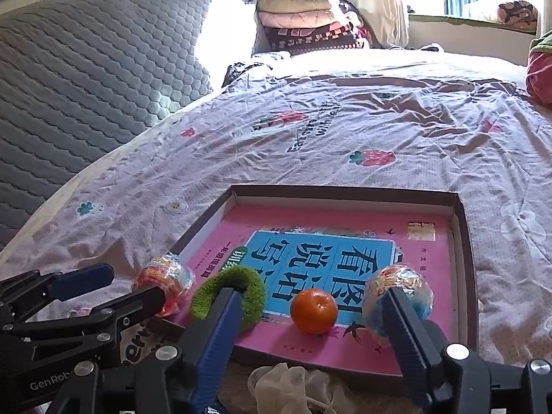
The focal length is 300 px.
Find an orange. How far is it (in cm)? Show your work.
Position in the image: (312, 309)
Endpoints: (290, 311), (337, 311)
Size in the image = 337 − 290 = 47 px
True size ≈ 3.8 cm
Distance = focal length × true size / size in the image = 300 × 3.8 / 47 = 24.3 cm
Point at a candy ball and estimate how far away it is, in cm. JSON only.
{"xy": [164, 272], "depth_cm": 24.8}
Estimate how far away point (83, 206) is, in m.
0.468
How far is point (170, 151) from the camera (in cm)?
61.1
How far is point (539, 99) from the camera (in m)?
0.645
